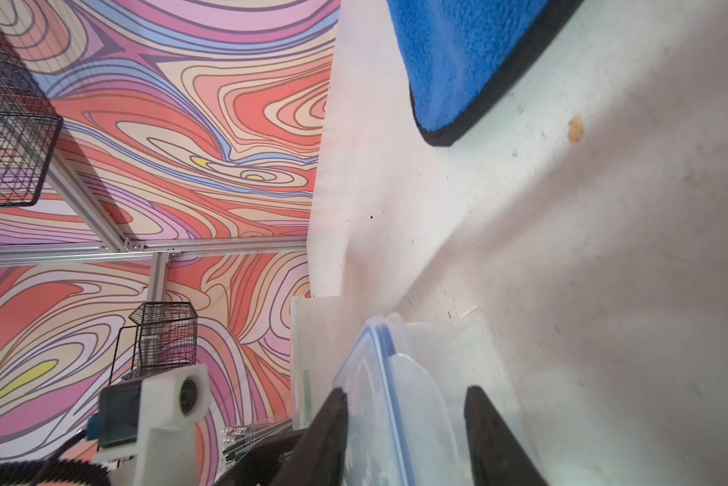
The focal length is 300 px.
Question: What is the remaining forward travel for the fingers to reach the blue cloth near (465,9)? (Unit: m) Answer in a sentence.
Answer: Only counting the approach direction, the blue cloth near (465,9) is forward of the fingertip plane by 0.070m.

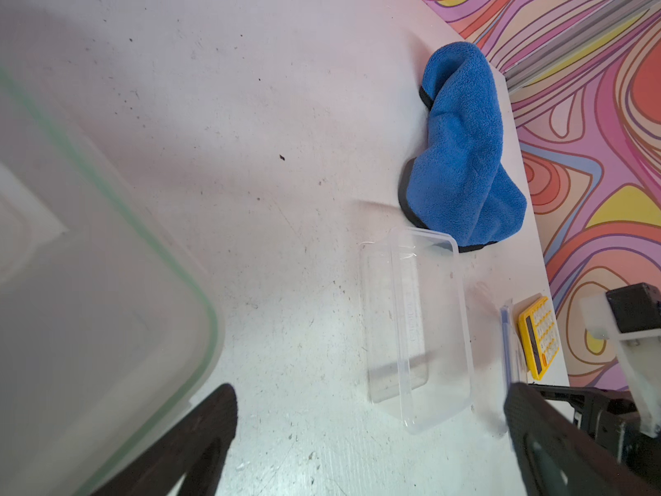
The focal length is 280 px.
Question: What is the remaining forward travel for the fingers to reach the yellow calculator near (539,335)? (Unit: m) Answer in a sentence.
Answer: Only counting the approach direction, the yellow calculator near (539,335) is forward of the fingertip plane by 0.249m.

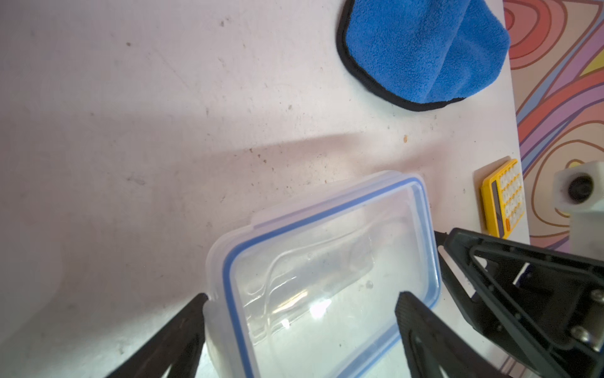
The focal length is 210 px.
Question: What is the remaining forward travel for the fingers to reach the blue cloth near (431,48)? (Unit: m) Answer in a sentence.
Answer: Only counting the approach direction, the blue cloth near (431,48) is forward of the fingertip plane by 0.156m.

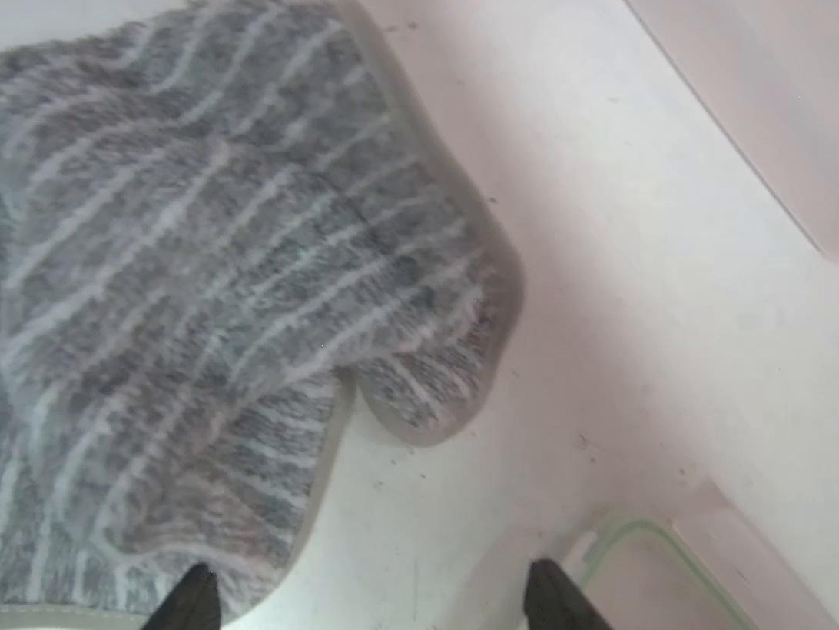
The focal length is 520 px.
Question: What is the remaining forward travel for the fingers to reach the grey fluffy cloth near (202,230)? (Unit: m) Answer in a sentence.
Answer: Only counting the approach direction, the grey fluffy cloth near (202,230) is forward of the fingertip plane by 0.059m.

